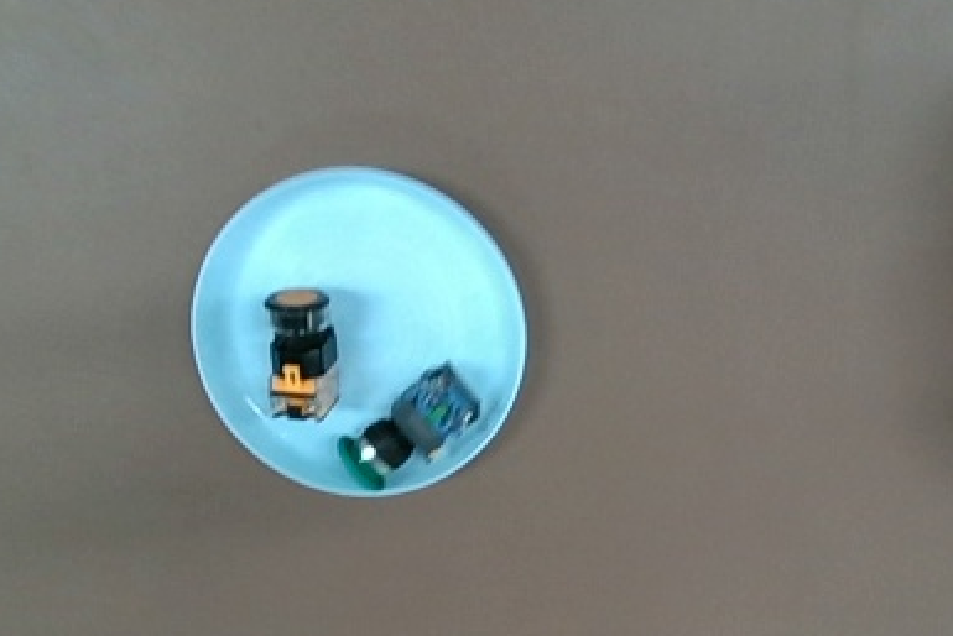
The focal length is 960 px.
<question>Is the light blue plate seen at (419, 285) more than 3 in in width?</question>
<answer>Yes</answer>
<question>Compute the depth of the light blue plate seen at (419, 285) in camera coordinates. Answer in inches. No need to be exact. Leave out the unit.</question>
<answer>21</answer>
